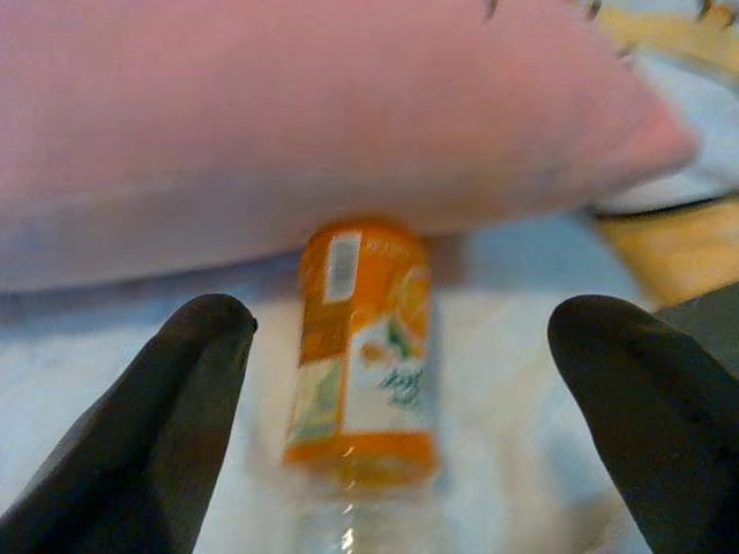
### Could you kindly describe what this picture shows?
The slightly blurry picture shows a bottle with an orange and white label lying on a pale surface beside a pink cushion-like object, with two dark gripper fingers on either side.

### How far does the orange label at pixel [364, 347] lie from the point of view of this shot? Tell me briefly.
161 mm from the camera.

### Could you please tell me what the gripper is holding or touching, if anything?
The gripper does not appear to be holding anything, as its two dark fingers are open.

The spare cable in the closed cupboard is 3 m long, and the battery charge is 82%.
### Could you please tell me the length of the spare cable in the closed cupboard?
The spare cable in the closed cupboard is 3 m long.

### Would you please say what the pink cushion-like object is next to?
The pink cushion-like object is next to a bottle with an orange label.

